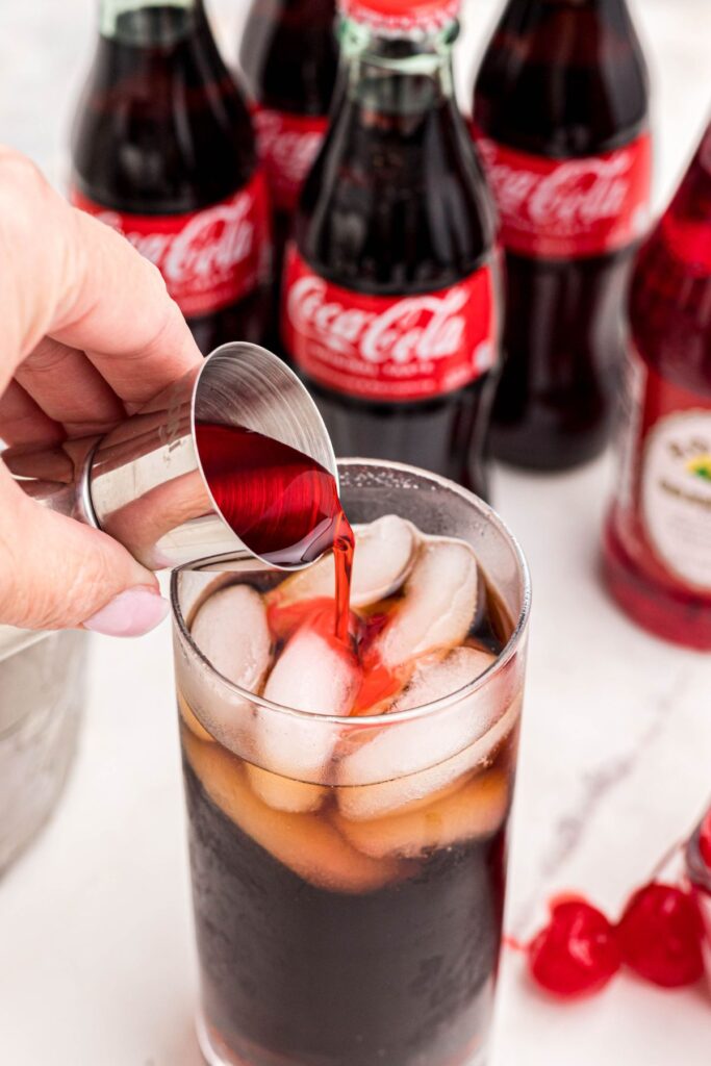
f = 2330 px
- Is the glass rim at (388, 716) nearer to the camera than the maraschino cherry at (575, 950), or the other way round?
- the glass rim
- The red coca-cola label at (388, 335), length end to end? Roughly is fine.
- 5 centimeters
- teleop here, will the glass rim at (388, 716) fit between the pads at 10 centimeters open? Reply YES or NO.
- YES
- 5 centimeters wide hole, the maraschino cherry at (575, 950) pass or not
Reply YES or NO.
- YES
